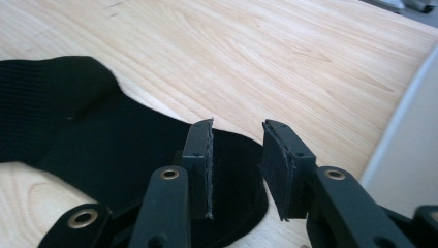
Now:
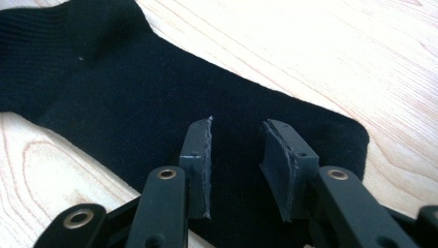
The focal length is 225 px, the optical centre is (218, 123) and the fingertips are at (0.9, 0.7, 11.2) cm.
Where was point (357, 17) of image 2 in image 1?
[283, 72]
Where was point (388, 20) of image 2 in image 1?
[305, 73]
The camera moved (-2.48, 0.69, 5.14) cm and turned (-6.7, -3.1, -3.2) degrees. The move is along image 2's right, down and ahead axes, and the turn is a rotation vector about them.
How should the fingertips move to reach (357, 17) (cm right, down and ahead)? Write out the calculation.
Match in image 1: (283, 72)
Lens distortion: small
Without the rotation = (283, 72) rotated by (6.7, 3.1, 3.2) degrees = (303, 47)
Shift in x = 303 - 357 = -54 px
Pixels from centre = 303 - 218 = 85 px
Depth = (focal length × move right - pixels from centre × move ahead) / shift = (225 × (-2.48) - 85 × 5.14) / (-54) = (-558 - 436.9) / (-54) = -994.9 / (-54) = 18.4 cm
Right of the camera ≈ 11.5 cm
Down from the camera ≈ -8.8 cm
Offset = (right, down, depth) - fingertips = (11.5, -8.8, 18.4) - (0.9, 0.7, 11.2) = (10.6, -9.5, 7.2) cm
Would the fingertips close on that exact spot? no
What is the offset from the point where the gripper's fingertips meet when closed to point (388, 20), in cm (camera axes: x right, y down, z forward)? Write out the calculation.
Match in image 1: (305, 73)
Lens distortion: small
Without the rotation = (305, 73) rotated by (6.7, 3.1, 3.2) degrees = (326, 49)
Shift in x = 326 - 388 = -62 px
Pixels from centre = 326 - 218 = 108 px
Depth = (focal length × move right - pixels from centre × move ahead) / shift = (225 × (-2.48) - 108 × 5.14) / (-62) = (-558 - 555.12) / (-62) = -1113.12 / (-62) = 18.0 cm
Right of the camera ≈ 13.8 cm
Down from the camera ≈ -8.3 cm
Offset = (right, down, depth) - fingertips = (13.8, -8.3, 18.0) - (0.9, 0.7, 11.2) = (12.9, -9.0, 6.8) cm
Would the fingertips close on that exact spot? no
